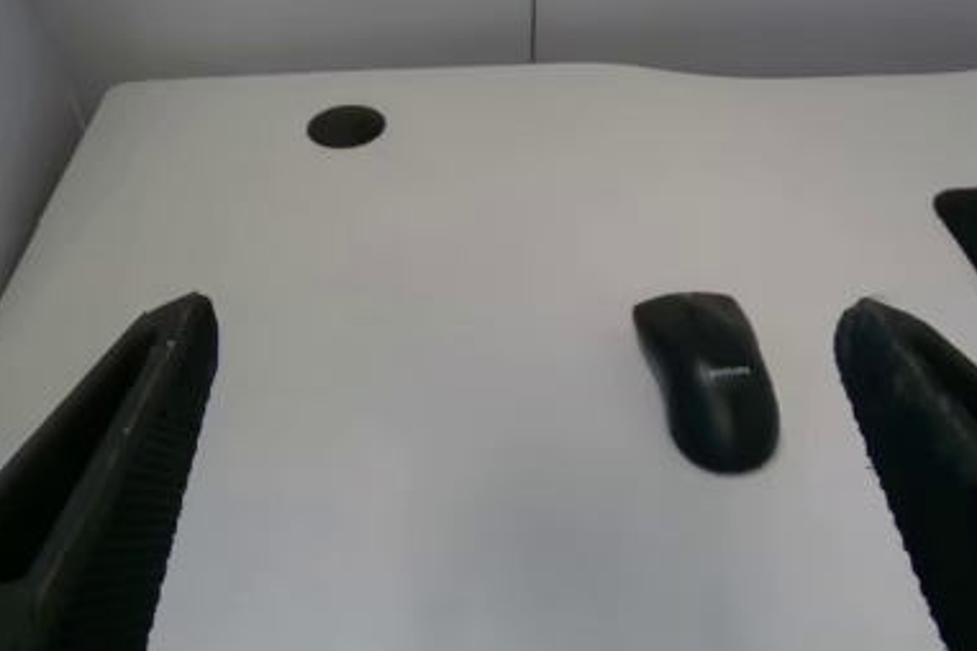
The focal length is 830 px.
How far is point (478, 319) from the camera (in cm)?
48.0
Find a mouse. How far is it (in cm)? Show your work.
Pixel: (693, 329)
Edges: (682, 293), (742, 473)
Apparent size = √((742 − 682)² + (473 − 293)²) = 190 px
Physical size ≈ 10.2 cm
Depth = focal length × physical size / apparent size = 830 × 10.2 / 190 = 44.6 cm
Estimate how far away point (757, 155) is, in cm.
58.5
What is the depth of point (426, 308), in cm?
48.7
